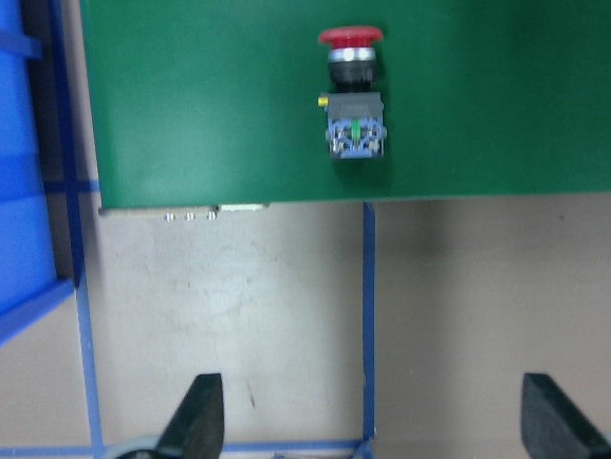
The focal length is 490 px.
[request] How close are the fingertips to the blue bin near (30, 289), distance-wise?
[reply] Looks like 0.317 m.
